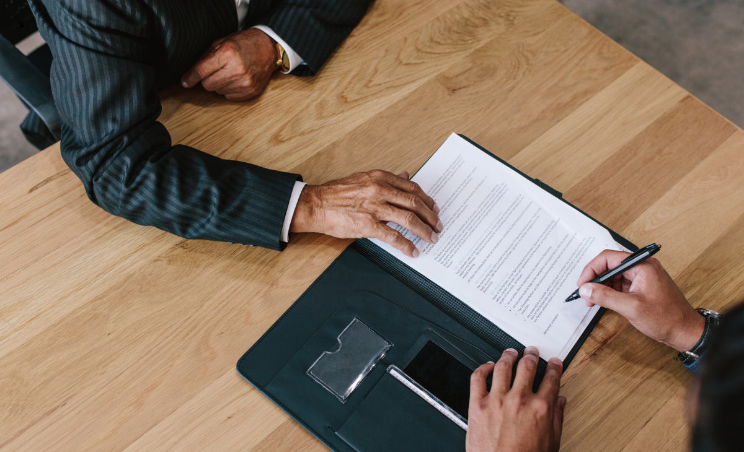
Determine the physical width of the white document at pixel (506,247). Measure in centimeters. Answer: 17.3 centimetres
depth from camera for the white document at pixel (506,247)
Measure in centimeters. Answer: 66.9 centimetres
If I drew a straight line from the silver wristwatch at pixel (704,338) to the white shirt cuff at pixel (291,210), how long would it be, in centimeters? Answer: 49.5 centimetres
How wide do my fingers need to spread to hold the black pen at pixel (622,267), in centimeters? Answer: 1.1 centimetres
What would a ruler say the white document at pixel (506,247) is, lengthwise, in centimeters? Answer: 28.1 centimetres
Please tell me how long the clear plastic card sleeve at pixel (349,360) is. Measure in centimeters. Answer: 8.3 centimetres
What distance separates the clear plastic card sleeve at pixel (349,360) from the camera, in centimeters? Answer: 60.9 centimetres
